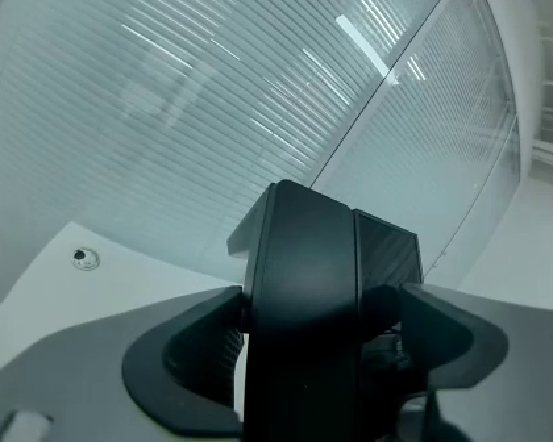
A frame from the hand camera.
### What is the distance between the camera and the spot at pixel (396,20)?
33.6 cm

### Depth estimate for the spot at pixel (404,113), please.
50.5 cm

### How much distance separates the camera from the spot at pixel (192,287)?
52.0 cm

